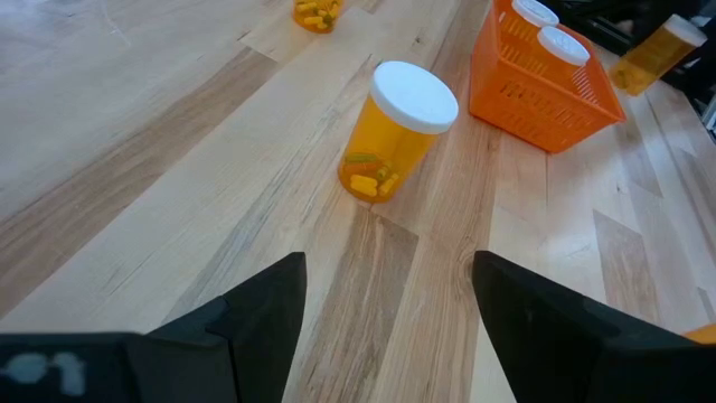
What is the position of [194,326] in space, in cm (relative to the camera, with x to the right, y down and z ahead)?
(-2.9, 2.1, 6.3)

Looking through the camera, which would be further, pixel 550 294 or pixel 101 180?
pixel 101 180

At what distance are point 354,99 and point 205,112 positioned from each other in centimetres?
10.6

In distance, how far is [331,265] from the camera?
179 mm

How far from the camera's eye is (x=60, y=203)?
0.15 metres

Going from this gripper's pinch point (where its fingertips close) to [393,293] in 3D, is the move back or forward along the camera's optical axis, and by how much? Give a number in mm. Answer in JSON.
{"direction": "forward", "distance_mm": 72}

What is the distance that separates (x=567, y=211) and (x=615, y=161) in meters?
0.13

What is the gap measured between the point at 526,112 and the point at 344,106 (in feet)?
0.48

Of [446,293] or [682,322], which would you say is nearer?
[446,293]

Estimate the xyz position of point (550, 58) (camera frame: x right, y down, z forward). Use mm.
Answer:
(165, -127, 311)

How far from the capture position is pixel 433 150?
10.41 inches

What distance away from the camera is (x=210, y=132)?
0.662 ft

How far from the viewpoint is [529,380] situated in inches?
3.03

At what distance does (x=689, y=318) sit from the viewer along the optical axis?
0.825 feet

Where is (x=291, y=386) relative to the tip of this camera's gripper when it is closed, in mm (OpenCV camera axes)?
(-37, 52, 31)

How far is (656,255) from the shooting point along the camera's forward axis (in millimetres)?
283

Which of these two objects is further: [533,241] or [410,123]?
[533,241]

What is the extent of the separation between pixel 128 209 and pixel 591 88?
36.4cm

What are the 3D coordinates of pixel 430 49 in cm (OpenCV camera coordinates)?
(6.9, -15.6, 36.1)

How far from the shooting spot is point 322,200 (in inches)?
7.92

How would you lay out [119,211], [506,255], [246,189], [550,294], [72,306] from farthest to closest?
[506,255] → [246,189] → [119,211] → [72,306] → [550,294]

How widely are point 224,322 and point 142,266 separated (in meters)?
0.11

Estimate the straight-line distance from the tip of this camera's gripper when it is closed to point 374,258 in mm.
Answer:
82

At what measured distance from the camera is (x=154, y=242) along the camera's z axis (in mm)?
155

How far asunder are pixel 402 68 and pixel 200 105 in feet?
0.39

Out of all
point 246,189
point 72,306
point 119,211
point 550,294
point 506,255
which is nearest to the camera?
point 550,294

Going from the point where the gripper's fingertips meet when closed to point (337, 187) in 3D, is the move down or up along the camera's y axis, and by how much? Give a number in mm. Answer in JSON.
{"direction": "up", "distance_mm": 30}
